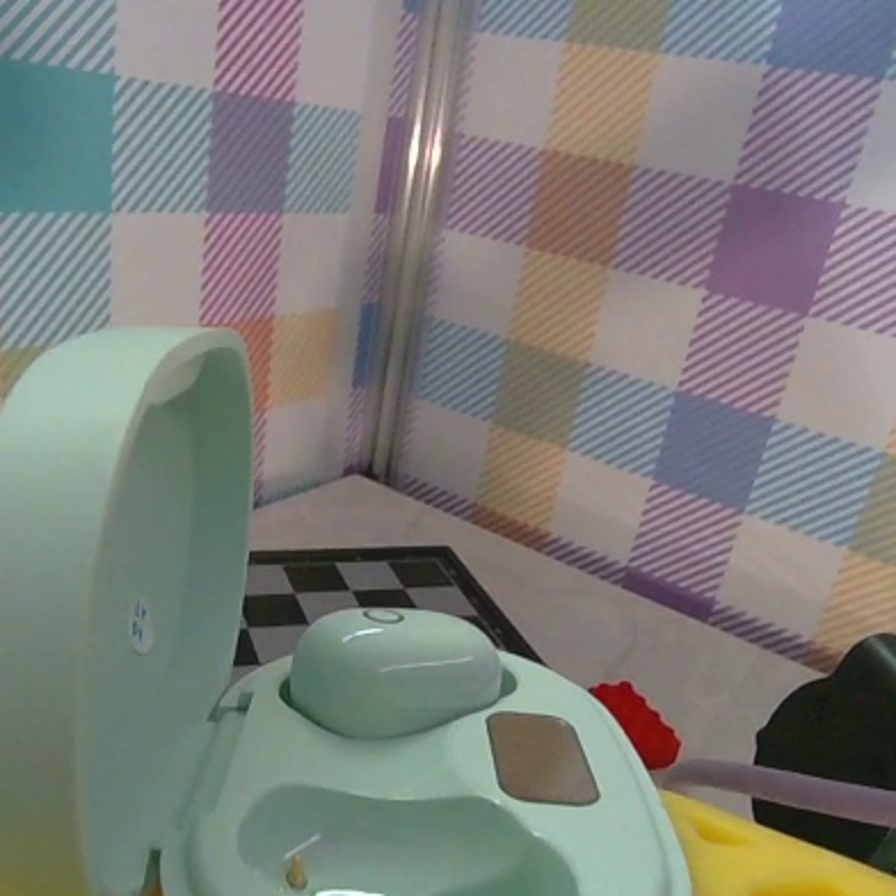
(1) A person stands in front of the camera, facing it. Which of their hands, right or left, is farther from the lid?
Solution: Left.
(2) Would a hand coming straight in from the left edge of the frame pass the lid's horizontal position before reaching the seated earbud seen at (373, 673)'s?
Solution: Yes.
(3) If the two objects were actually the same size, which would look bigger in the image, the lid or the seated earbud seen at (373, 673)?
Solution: The lid.
